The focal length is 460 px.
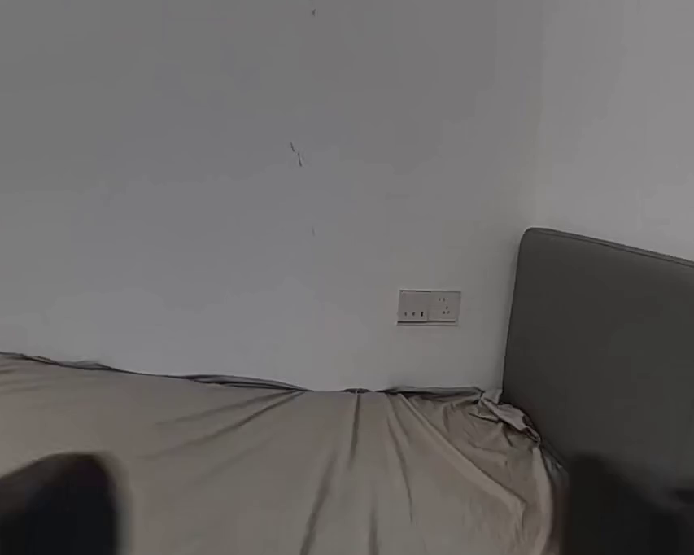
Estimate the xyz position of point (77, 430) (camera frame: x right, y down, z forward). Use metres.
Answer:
(-0.615, 0.358, 0.915)

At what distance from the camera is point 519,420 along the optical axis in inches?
43.69

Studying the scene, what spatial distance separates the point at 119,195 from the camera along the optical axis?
1154mm

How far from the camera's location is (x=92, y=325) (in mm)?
1222

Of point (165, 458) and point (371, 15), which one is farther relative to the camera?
point (371, 15)

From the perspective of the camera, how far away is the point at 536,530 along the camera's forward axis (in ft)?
2.37

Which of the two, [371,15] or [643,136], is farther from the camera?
[371,15]

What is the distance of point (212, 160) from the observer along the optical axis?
1.16 m

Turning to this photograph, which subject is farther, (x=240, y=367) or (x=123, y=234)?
(x=240, y=367)

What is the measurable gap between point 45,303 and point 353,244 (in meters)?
0.93

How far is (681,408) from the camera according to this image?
1.913 feet

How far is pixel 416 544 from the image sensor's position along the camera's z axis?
27.62 inches

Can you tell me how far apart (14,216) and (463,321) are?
4.477 feet

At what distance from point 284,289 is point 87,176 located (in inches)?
25.16

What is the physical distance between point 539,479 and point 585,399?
0.651ft

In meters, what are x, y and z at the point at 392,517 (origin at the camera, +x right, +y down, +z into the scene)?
(0.084, 0.437, 0.774)

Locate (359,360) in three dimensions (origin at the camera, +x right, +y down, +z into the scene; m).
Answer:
(0.035, 0.239, 1.314)

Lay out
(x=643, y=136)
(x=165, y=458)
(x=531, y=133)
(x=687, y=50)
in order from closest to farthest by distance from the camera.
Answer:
(x=687, y=50) → (x=643, y=136) → (x=165, y=458) → (x=531, y=133)

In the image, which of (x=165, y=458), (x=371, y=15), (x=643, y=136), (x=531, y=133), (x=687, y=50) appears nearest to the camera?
(x=687, y=50)

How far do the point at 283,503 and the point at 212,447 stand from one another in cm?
23.9

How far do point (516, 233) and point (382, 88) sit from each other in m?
0.55

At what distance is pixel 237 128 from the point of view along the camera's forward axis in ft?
3.77

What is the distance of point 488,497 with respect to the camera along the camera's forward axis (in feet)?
2.73
